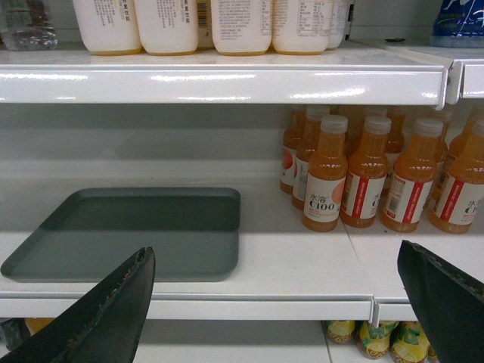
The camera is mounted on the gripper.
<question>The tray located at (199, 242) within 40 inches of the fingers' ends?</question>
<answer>Yes</answer>
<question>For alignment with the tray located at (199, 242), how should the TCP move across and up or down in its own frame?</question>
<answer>Left: 3.6 inches, down: 10.2 inches</answer>
